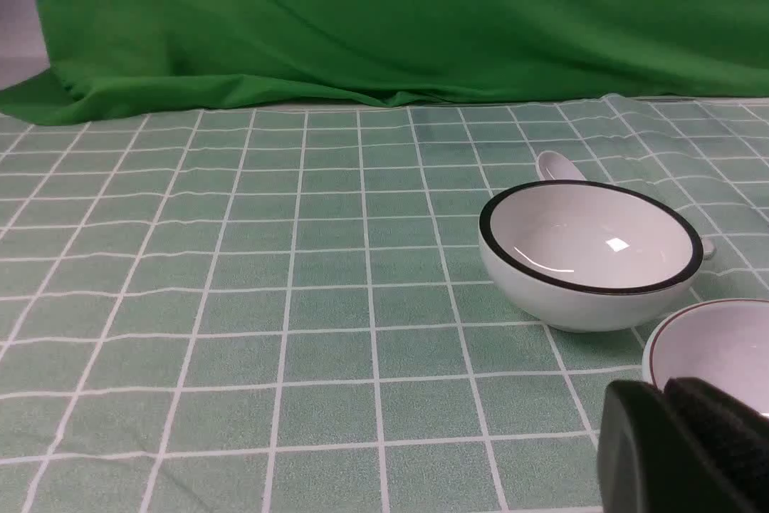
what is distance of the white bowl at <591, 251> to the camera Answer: About 0.365m
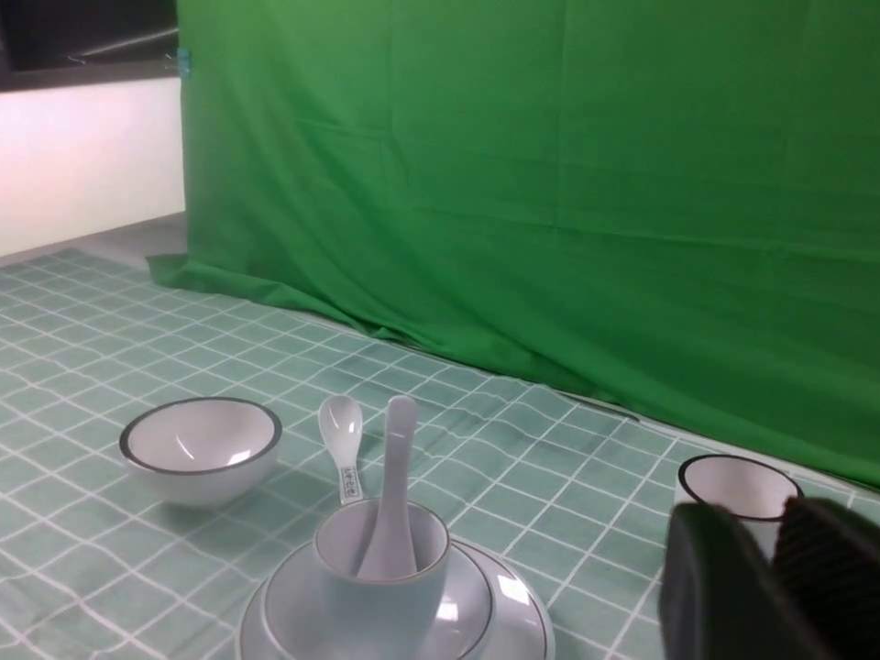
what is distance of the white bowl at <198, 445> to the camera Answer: About 0.633m
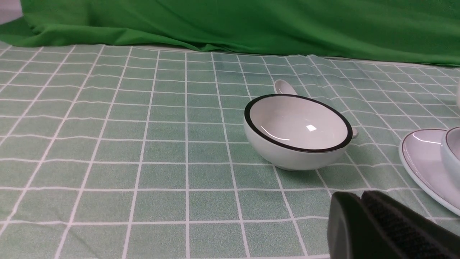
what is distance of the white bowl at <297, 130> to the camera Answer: About 0.369m
